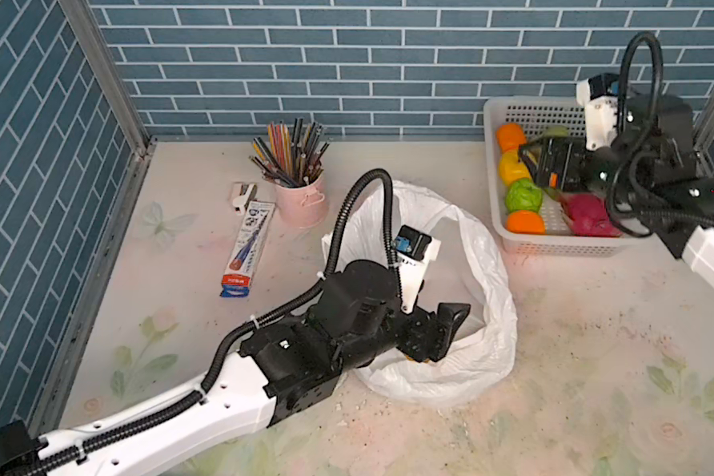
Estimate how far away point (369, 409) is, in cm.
88.1
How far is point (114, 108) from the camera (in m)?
1.18
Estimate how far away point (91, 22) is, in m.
1.04
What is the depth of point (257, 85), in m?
1.17
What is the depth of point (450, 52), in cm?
110.3
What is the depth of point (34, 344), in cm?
91.6
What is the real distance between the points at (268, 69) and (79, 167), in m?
0.38
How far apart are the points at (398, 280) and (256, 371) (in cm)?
17.7
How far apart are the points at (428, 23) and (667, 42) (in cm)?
45.2
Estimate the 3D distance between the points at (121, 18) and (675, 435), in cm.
113.5
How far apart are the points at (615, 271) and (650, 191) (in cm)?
46.4
